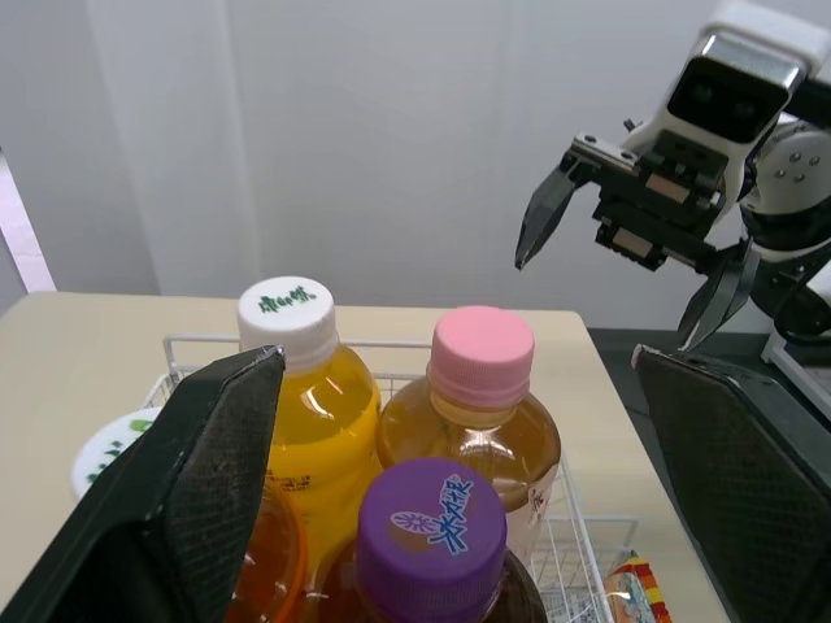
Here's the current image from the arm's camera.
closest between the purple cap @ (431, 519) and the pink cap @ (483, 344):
The purple cap
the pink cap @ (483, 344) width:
30 millimetres
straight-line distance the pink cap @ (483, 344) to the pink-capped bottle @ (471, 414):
23 millimetres
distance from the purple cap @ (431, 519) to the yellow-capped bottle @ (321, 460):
75 millimetres
